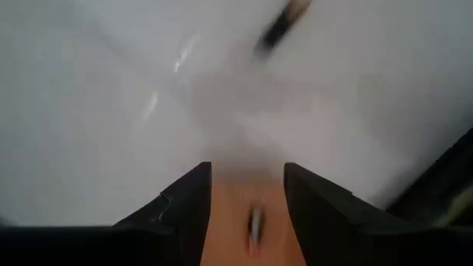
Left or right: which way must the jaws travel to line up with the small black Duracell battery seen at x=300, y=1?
The answer is right.
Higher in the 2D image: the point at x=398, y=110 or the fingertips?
In the 2D image, the point at x=398, y=110 appears higher than the fingertips.
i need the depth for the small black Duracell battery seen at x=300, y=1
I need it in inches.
Roughly 7.4 inches.
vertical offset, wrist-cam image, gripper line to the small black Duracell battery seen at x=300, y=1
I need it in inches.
Nudge it 3.1 inches up.
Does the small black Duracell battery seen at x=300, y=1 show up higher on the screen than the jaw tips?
Yes.
